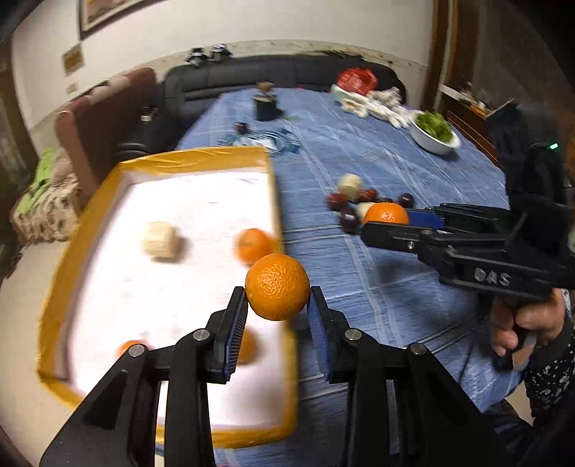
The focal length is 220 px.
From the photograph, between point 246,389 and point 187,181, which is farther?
point 187,181

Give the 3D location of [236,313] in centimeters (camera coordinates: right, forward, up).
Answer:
(-1.8, 9.2, -3.4)

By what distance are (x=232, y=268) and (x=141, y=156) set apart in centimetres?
118.5

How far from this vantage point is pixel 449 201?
281 millimetres

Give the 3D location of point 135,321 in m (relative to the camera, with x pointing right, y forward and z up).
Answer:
(-0.128, 0.161, -0.078)

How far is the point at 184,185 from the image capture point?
291 mm

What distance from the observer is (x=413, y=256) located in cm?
22.3

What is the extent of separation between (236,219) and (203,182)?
91mm

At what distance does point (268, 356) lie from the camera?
15.3 centimetres

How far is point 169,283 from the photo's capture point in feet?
0.626

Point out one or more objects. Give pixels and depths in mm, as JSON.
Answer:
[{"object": "orange", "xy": [277, 286], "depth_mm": 106}]

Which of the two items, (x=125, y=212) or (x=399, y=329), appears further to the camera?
(x=125, y=212)

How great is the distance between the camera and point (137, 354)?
0.193ft

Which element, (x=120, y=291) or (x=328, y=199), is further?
(x=328, y=199)

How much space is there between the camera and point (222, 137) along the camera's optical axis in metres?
0.406

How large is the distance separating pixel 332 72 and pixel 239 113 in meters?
1.202

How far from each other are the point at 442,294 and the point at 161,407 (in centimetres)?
27.9

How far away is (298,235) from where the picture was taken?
0.245m
